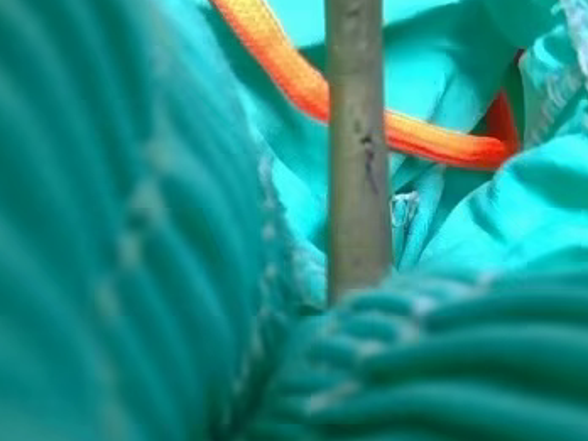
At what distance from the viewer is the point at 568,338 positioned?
2.57 inches

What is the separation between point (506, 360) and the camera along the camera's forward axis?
67 mm

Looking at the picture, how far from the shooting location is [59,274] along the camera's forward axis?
64 millimetres

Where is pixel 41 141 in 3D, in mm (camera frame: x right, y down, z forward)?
(-24, -7, 64)

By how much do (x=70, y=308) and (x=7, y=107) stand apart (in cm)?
1.9

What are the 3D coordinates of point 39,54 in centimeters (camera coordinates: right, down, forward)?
(-2.4, -1.5, 6.4)

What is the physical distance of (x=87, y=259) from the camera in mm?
68

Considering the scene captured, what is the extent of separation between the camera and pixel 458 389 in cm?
6.7

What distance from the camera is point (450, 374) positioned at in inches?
2.74

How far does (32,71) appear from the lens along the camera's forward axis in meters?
0.06

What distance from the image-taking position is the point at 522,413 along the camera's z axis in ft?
0.20

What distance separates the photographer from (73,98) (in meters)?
0.07

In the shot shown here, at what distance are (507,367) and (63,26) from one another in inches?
2.17

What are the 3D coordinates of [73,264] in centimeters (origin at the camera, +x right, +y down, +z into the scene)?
(-2.2, 0.4, 6.6)

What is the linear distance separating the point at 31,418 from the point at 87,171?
26 millimetres
